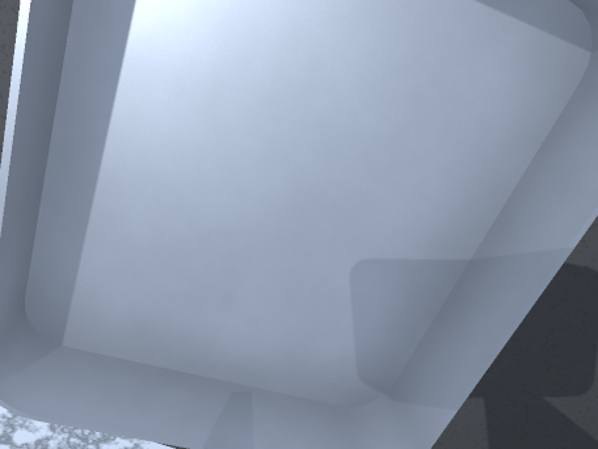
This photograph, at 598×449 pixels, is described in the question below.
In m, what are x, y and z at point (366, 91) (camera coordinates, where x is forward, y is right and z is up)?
(0.203, 0.026, 0.053)

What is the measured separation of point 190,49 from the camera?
186mm

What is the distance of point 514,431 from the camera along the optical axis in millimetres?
307

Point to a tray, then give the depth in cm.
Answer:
(302, 181), 21.5 cm

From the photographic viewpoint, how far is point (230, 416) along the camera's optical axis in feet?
0.77

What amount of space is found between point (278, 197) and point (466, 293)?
101 mm

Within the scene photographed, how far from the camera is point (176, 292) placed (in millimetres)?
228

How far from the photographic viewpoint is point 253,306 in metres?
0.24

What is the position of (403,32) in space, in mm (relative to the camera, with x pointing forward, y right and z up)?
(196, 39, 72)

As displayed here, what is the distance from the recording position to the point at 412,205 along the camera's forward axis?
0.745ft

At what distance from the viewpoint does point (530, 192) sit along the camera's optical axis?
221 millimetres

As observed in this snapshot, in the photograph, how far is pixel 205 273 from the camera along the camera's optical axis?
0.743 ft
